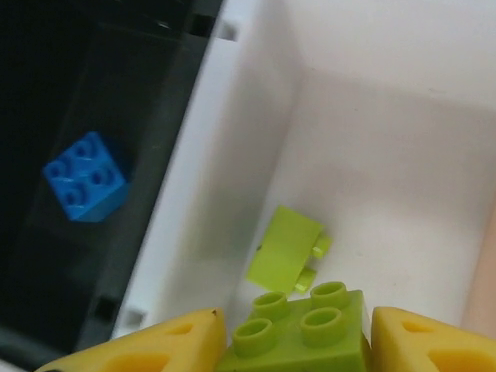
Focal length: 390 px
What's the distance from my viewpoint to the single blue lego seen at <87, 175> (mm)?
Approximately 178 mm
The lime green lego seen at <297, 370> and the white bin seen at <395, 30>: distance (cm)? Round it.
Approximately 12 cm
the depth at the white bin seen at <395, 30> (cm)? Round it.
Approximately 14 cm
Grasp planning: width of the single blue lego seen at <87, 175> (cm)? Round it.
Approximately 3 cm
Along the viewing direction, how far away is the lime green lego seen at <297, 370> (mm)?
Approximately 77 mm
